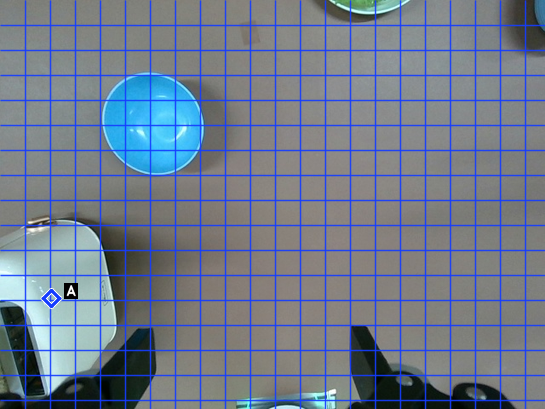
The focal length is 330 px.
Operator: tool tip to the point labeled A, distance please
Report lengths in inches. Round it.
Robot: 14
